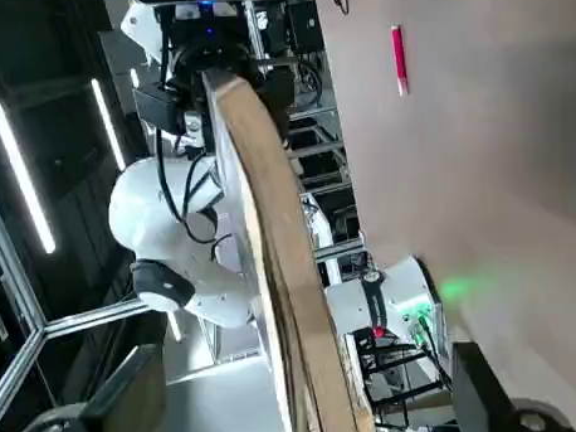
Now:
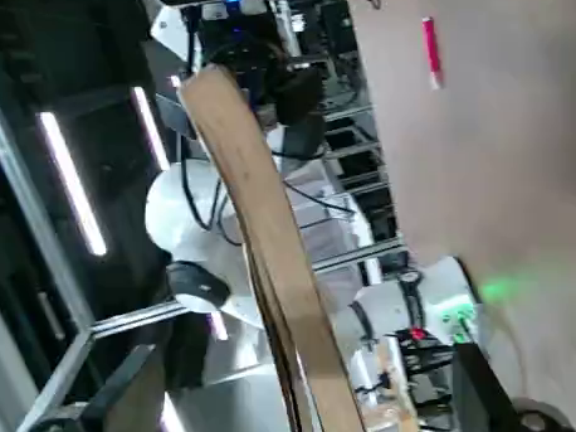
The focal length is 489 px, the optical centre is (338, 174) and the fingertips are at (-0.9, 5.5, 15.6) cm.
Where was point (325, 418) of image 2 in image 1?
[320, 401]
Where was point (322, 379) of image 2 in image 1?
[321, 367]
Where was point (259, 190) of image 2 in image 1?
[275, 187]
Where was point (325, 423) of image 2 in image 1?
[320, 406]
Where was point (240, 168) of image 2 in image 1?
[260, 165]
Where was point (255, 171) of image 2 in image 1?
[272, 169]
